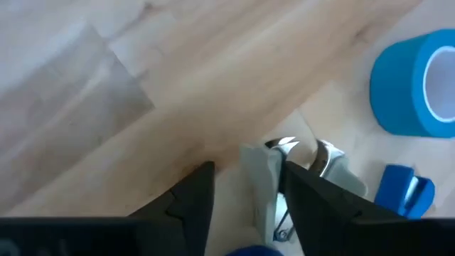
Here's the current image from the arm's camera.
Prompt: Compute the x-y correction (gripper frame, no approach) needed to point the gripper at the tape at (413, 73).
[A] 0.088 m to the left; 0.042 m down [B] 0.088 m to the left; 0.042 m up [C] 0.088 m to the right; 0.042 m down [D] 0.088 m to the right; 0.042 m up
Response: D

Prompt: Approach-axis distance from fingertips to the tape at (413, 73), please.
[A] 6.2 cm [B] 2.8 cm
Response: B

